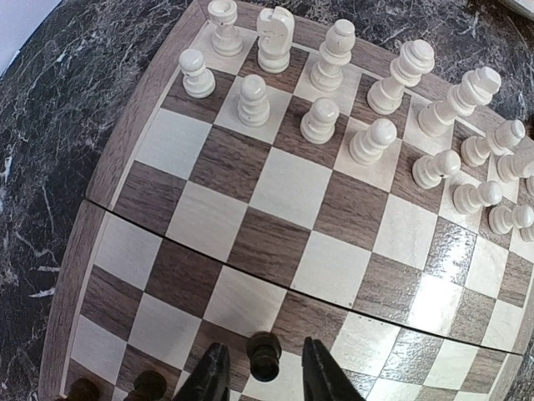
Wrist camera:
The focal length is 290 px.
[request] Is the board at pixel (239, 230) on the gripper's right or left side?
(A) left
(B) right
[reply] A
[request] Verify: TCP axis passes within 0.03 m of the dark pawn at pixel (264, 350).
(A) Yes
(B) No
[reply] A
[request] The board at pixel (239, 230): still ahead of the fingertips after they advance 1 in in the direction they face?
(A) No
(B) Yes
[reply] B
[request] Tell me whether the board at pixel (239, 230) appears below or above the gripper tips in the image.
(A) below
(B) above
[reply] B
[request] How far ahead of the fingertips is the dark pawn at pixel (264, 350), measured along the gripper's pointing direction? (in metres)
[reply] 0.011 m
